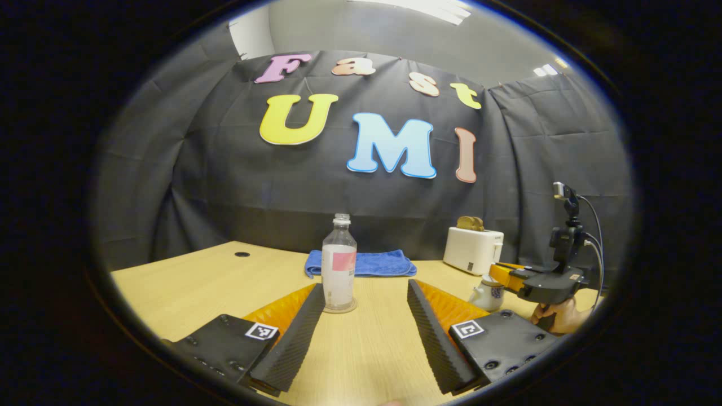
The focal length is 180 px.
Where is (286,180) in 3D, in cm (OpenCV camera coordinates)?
(-30.5, -11.1, 66.6)

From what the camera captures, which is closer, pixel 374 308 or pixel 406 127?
pixel 374 308

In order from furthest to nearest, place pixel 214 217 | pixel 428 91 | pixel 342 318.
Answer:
1. pixel 428 91
2. pixel 214 217
3. pixel 342 318

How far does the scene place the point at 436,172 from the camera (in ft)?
2.440

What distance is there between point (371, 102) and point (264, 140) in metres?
0.528

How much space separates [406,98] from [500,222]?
35.60 inches

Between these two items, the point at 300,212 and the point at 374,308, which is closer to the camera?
the point at 374,308

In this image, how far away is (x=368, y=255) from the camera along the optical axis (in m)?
0.672

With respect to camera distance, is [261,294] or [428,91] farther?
[428,91]

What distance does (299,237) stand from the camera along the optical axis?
67.3 centimetres

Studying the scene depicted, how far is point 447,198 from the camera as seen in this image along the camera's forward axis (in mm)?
747

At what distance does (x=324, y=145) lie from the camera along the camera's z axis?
0.690m

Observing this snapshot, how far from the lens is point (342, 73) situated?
28.36 inches

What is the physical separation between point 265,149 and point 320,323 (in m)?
0.739

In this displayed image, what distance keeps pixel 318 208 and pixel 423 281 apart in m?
0.480

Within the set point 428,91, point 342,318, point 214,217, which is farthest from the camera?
point 428,91

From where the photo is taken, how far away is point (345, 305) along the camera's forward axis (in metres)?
0.312

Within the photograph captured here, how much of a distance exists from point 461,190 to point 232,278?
3.128 feet

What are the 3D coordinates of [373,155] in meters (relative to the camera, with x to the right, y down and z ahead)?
(0.044, -0.229, 0.708)

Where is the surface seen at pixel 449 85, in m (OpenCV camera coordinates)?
(0.546, -0.856, 0.799)

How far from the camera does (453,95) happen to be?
796 mm

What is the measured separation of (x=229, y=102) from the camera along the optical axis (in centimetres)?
63.1

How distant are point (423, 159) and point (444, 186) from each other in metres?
0.163
